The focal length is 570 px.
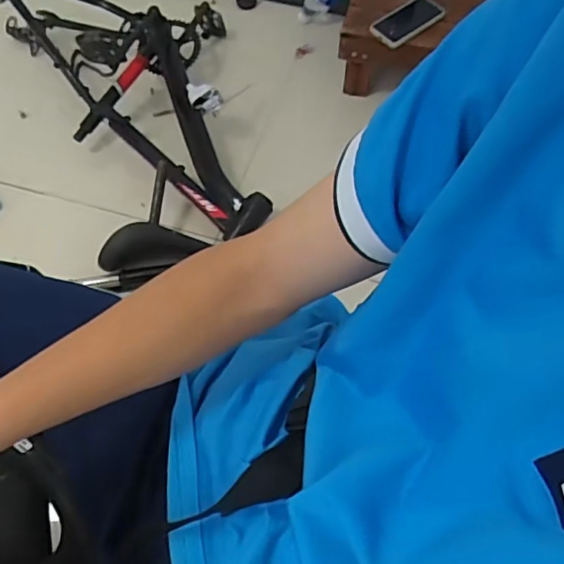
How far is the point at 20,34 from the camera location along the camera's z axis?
1.442 metres

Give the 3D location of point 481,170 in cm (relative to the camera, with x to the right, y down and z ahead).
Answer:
(8.7, -4.9, 25.0)

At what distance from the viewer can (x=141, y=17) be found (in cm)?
130.6

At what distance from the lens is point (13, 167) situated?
128.7 centimetres

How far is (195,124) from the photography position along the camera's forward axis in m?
1.274

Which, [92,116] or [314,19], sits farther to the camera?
[314,19]

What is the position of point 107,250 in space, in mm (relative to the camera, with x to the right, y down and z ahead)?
(-343, -62, 1113)

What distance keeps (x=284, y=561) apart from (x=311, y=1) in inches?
59.55

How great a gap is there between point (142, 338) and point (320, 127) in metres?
1.107

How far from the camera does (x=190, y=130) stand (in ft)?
4.179

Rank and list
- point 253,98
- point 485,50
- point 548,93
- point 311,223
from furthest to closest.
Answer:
point 253,98 → point 311,223 → point 485,50 → point 548,93

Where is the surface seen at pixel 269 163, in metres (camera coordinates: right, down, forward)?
(-0.030, -0.276, 1.329)

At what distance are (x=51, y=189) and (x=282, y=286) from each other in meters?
1.041

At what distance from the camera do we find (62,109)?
1.368 meters

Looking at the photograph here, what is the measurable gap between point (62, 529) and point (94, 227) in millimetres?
829

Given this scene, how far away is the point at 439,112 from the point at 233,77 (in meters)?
1.268

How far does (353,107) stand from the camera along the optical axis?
4.646ft

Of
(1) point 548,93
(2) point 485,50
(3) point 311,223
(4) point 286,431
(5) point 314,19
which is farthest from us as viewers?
(5) point 314,19

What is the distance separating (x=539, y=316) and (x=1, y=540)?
1.659 ft

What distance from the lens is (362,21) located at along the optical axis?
1282mm

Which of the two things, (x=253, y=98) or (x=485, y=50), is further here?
(x=253, y=98)

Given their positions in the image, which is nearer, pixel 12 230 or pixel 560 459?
pixel 560 459

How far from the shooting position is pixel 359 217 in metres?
0.317
